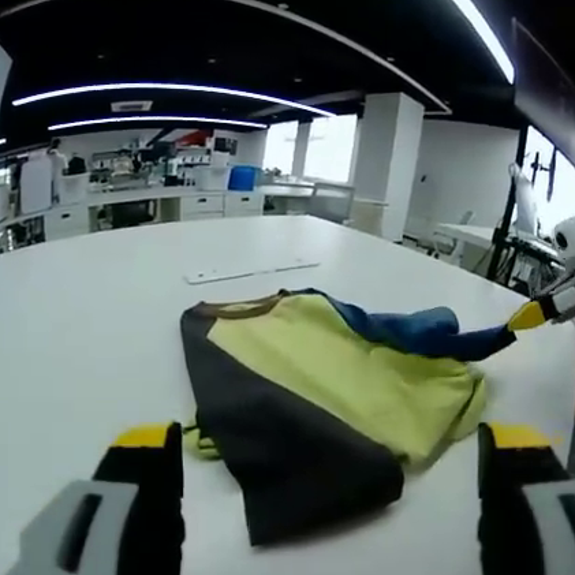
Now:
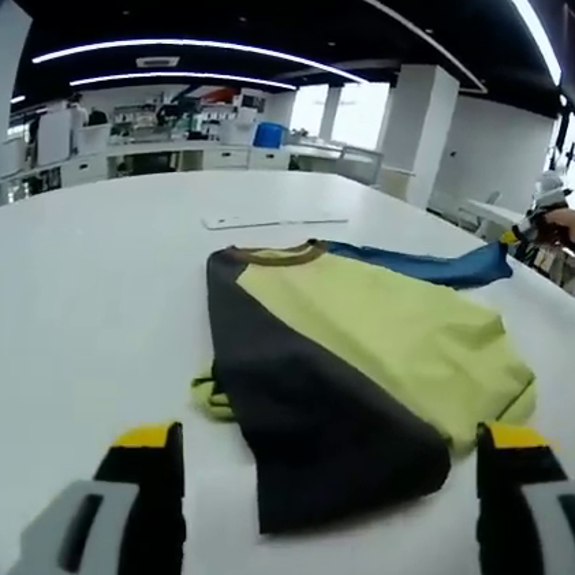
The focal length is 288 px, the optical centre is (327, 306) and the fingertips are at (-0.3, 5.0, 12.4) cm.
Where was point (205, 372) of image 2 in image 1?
[191, 420]
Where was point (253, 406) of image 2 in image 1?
[234, 444]
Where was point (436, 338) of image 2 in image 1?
[391, 370]
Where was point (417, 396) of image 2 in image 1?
[372, 423]
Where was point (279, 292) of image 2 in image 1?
[245, 343]
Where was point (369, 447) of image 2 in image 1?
[331, 469]
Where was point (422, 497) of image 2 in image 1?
[385, 509]
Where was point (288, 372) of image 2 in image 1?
[260, 413]
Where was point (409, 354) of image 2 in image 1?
[366, 387]
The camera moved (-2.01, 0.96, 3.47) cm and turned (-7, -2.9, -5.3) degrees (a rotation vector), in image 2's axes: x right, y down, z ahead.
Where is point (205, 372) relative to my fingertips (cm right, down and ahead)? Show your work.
Match in image 1: (191, 420)
Lens distortion: too large to triangulate
Depth by eye ≈ 18.0 cm
Right of the camera ≈ -8.3 cm
Down from the camera ≈ 4.5 cm
Offset = (right, down, depth) - fingertips = (-8.3, 4.5, 18.0) - (-0.3, 5.0, 12.4) = (-8.0, -0.5, 5.6) cm
Between the fingers? no
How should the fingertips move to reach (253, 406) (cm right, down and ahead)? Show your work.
Match in image 1: (234, 444)
Lens distortion: too large to triangulate
Depth by eye ≈ 15.9 cm
Right of the camera ≈ -4.4 cm
Down from the camera ≈ 5.9 cm
Offset = (right, down, depth) - fingertips = (-4.4, 5.9, 15.9) - (-0.3, 5.0, 12.4) = (-4.1, 0.9, 3.5) cm
Between the fingers? no
